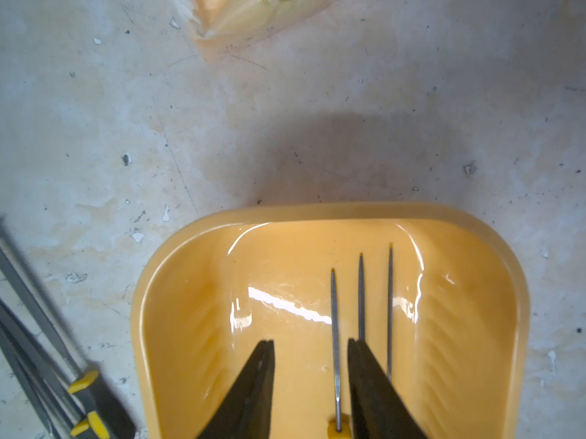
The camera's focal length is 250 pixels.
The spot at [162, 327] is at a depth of 11.4 centimetres.
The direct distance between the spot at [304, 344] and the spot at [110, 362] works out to 14.3 centimetres.
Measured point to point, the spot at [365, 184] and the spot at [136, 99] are 14.7 centimetres apart.
